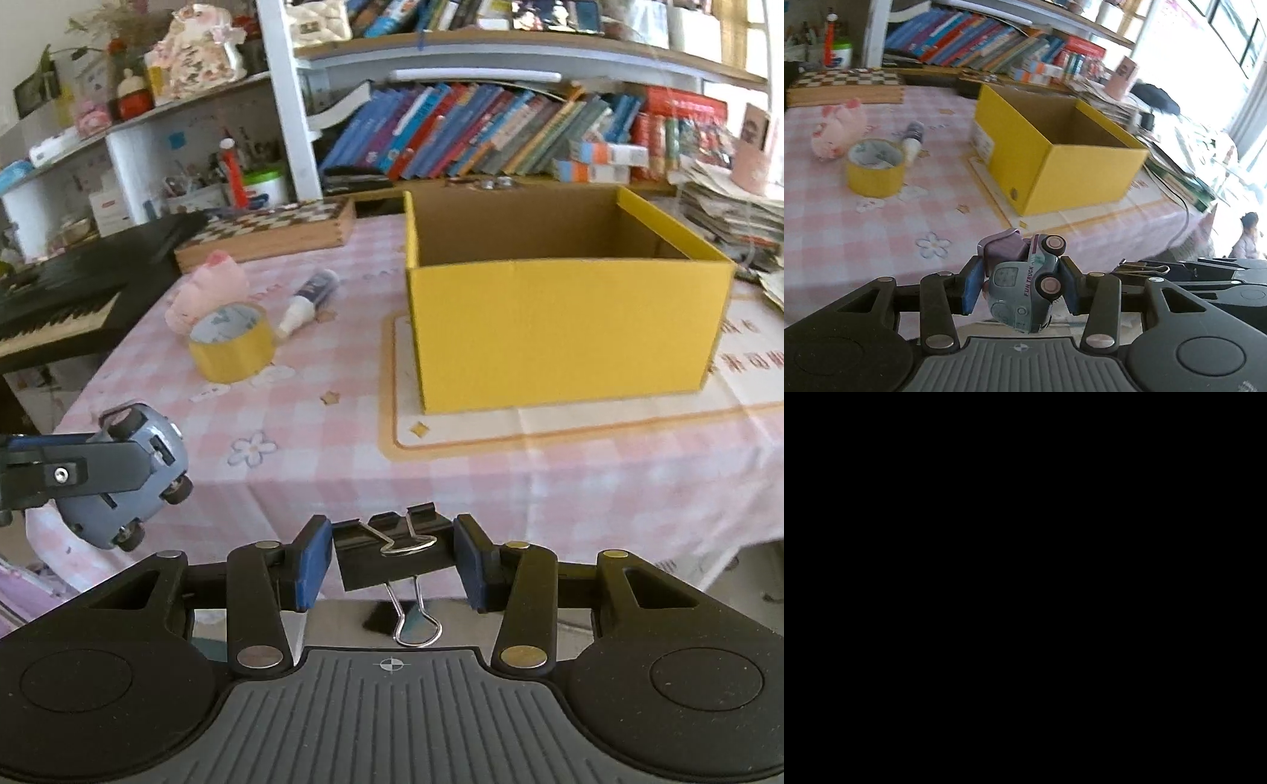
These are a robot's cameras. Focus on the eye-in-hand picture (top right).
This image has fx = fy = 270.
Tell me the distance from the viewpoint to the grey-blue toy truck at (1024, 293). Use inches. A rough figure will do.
5 inches
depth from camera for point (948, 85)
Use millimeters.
755 millimeters
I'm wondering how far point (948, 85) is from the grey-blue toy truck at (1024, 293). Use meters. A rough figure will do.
0.77 meters
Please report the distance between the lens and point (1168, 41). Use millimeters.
1376 millimeters
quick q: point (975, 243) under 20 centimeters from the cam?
no
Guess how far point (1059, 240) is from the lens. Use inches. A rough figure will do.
6 inches
